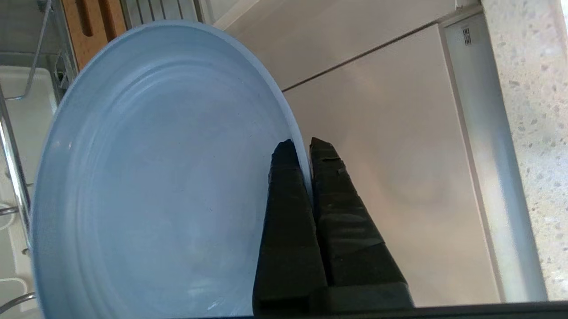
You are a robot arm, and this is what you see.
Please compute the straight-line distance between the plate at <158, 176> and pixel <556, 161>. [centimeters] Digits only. 25.3
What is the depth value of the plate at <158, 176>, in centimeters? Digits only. 20.2
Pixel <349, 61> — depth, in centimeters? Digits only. 28.0
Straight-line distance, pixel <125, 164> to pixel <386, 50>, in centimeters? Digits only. 22.7
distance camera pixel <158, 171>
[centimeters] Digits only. 20.2
